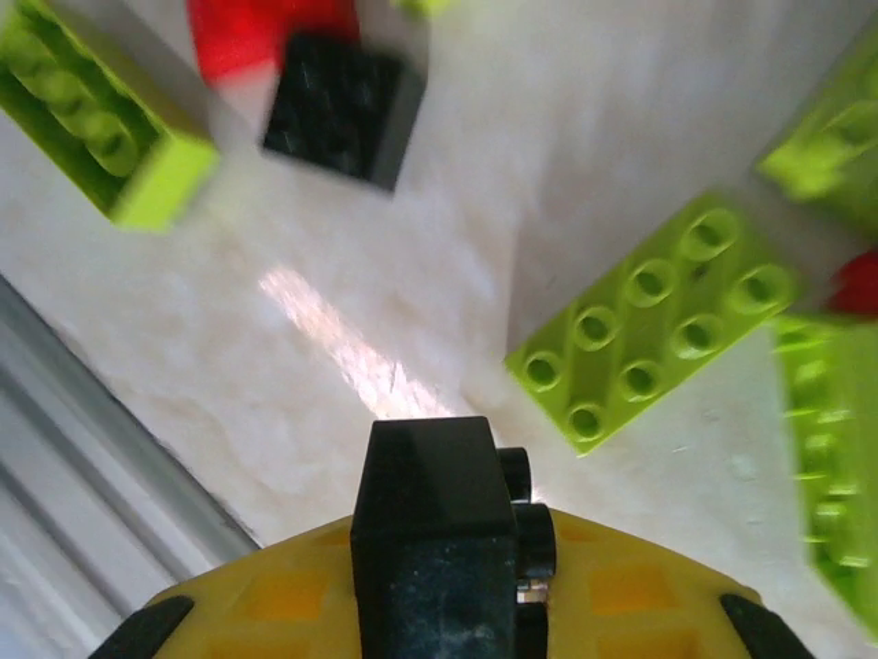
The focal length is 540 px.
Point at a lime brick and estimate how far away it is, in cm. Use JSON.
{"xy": [703, 280], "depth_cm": 12.4}
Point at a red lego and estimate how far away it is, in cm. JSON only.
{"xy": [239, 35], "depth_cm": 13.6}
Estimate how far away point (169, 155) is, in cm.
14.1
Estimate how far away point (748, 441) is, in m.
0.134
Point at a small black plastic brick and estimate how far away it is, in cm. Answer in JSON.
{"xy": [349, 99], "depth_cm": 13.0}
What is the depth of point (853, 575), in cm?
11.8
